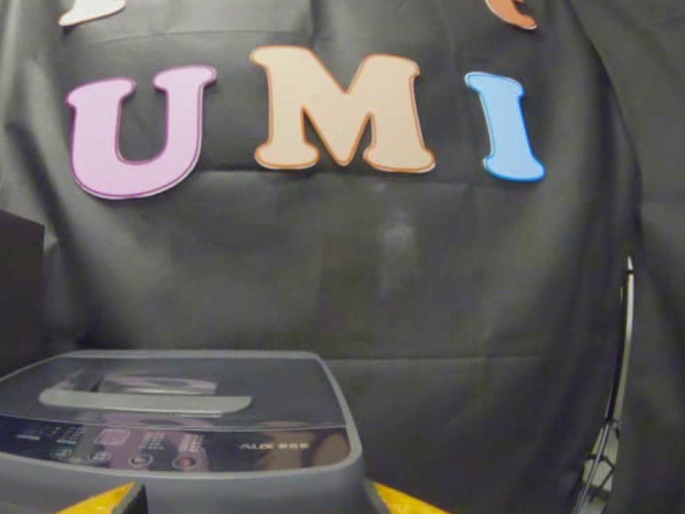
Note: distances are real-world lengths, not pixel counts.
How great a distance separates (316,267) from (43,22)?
3.078 ft

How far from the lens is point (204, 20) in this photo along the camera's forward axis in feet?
2.51

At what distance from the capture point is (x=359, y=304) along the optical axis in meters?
0.73

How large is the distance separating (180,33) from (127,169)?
0.36 m

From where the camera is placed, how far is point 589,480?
0.79 meters

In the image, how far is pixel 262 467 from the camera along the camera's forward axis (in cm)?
22.2

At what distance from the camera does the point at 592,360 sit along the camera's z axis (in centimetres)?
79.4

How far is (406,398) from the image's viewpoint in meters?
0.71

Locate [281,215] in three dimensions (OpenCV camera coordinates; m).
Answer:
(-0.099, -0.081, 0.725)

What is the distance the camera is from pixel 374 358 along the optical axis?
0.72 metres

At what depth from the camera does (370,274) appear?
735 mm

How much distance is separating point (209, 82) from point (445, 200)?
49.0 cm

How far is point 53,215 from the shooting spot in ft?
2.27

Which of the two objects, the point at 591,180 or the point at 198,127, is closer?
the point at 198,127

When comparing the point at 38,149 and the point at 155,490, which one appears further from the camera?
the point at 38,149

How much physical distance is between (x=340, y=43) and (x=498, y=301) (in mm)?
631

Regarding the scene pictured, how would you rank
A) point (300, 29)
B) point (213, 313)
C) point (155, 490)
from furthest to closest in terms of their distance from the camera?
1. point (300, 29)
2. point (213, 313)
3. point (155, 490)

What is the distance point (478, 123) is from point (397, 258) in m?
0.36

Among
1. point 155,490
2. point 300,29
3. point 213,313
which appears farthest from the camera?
point 300,29

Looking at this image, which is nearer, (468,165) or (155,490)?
(155,490)

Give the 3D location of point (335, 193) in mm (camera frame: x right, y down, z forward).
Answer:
(-10, -123, 743)

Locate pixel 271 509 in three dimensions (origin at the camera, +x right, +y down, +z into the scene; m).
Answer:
(-0.034, 0.157, 0.202)

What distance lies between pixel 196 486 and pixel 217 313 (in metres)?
0.51
